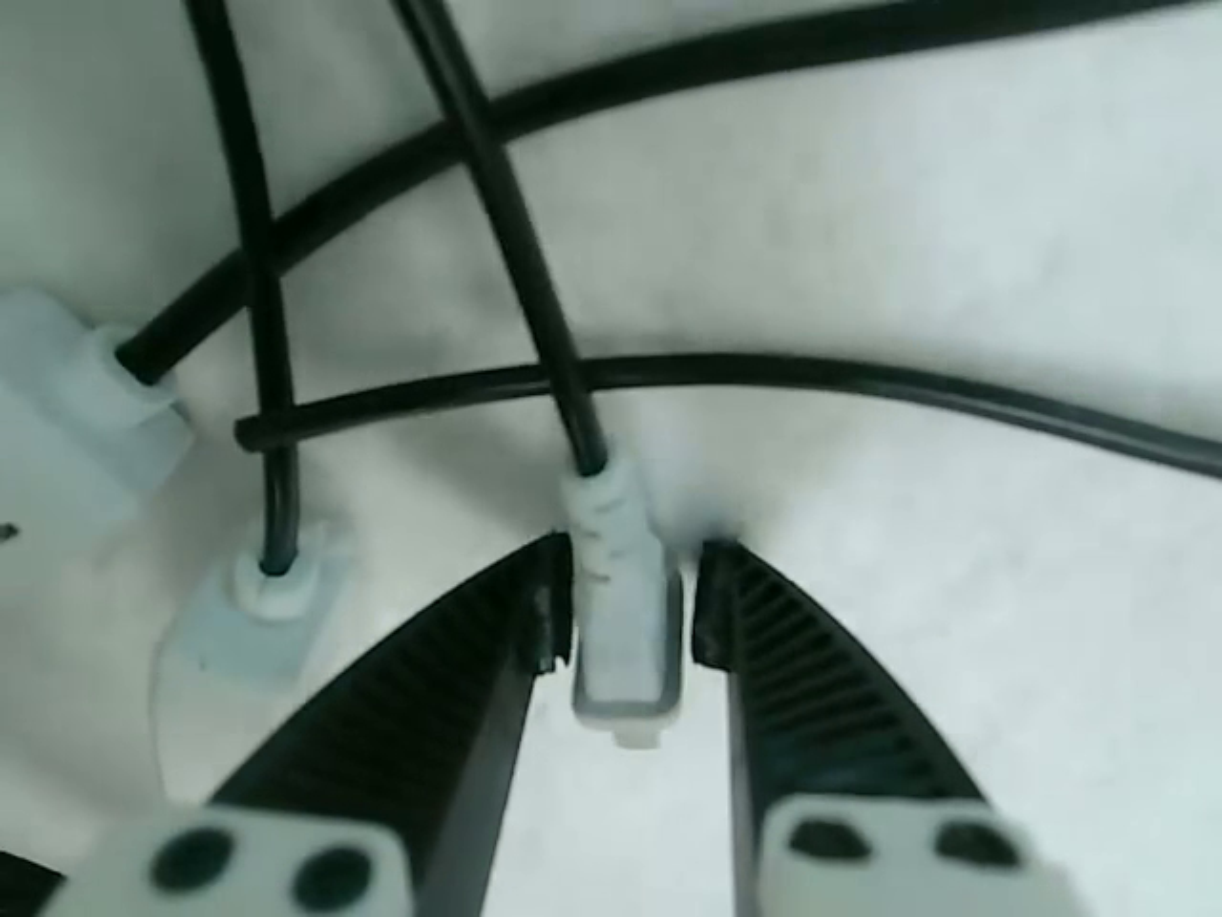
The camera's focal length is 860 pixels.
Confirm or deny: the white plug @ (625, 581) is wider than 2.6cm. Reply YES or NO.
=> NO.
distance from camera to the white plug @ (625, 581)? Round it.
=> 11cm.
